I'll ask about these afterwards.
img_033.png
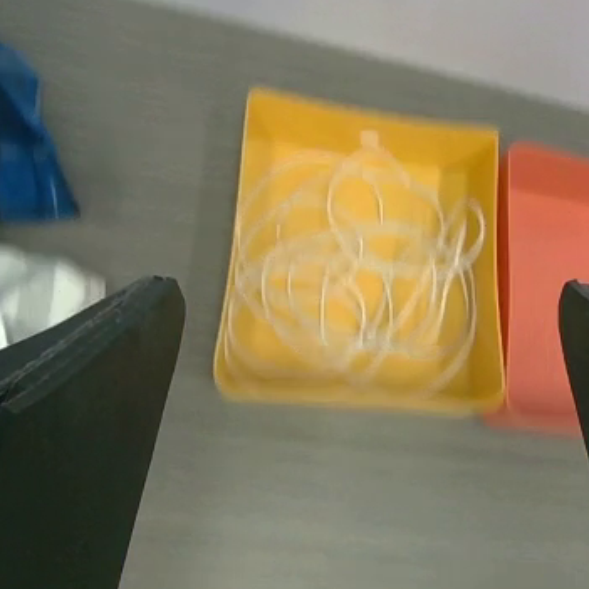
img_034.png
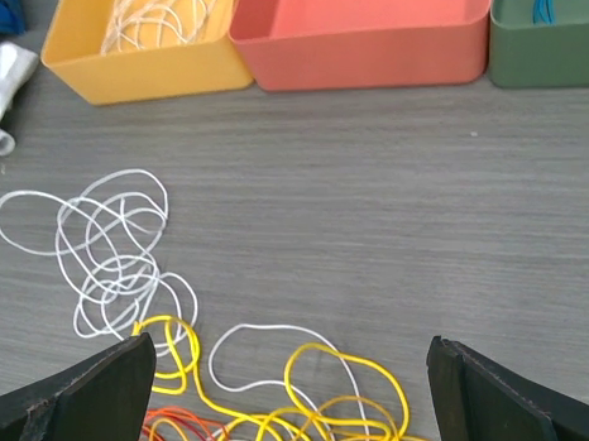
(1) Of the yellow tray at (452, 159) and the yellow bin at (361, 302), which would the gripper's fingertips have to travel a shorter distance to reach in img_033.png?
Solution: the yellow bin
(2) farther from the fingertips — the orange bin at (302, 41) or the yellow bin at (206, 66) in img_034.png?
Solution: the yellow bin
